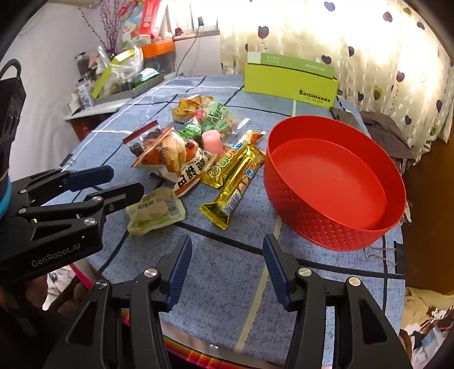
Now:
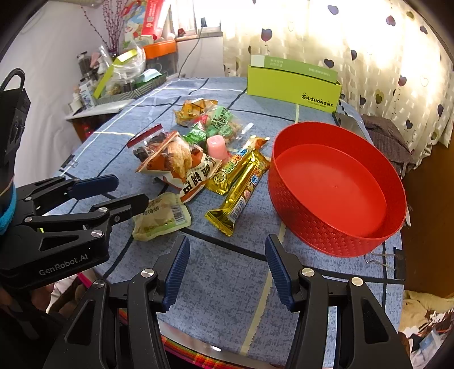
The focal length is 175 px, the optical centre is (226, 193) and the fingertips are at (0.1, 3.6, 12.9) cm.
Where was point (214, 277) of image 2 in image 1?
[209, 271]
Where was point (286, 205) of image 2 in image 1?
[282, 199]
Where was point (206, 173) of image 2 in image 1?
[200, 167]
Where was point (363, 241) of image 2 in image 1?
[362, 233]
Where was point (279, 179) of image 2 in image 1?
[274, 172]
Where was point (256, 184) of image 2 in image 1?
[251, 177]
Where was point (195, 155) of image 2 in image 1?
[189, 149]
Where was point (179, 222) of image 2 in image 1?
[173, 216]
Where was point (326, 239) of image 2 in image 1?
[323, 231]
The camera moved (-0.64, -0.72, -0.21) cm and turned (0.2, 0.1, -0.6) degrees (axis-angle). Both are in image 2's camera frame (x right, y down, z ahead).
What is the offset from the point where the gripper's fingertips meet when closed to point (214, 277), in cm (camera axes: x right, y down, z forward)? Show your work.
Match in image 1: (209, 271)
Lens distortion: small
Corrected for the turn = (209, 271) rotated by (-0.2, -0.1, 0.6) degrees = (208, 272)
Shift in x = 208 - 214 = -6 px, too small to triangulate
Estimated depth ≈ 16.2 cm
Right of the camera ≈ -1.2 cm
Down from the camera ≈ 8.5 cm
Offset = (right, down, depth) - fingertips = (-1.2, 8.5, 16.2) - (0.1, 3.6, 12.9) = (-1.3, 4.9, 3.3) cm
Between the fingers? no
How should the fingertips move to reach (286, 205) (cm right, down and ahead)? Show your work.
Match in image 1: (282, 199)
Lens distortion: small
Corrected for the turn = (282, 199) rotated by (-0.2, -0.1, 0.6) degrees = (282, 200)
Shift in y = 200 - 205 = -5 px, too small to triangulate
Estimated depth ≈ 17.8 cm
Right of the camera ≈ 6.3 cm
Down from the camera ≈ 1.4 cm
Offset = (right, down, depth) - fingertips = (6.3, 1.4, 17.8) - (0.1, 3.6, 12.9) = (6.2, -2.2, 4.9) cm
Between the fingers? no
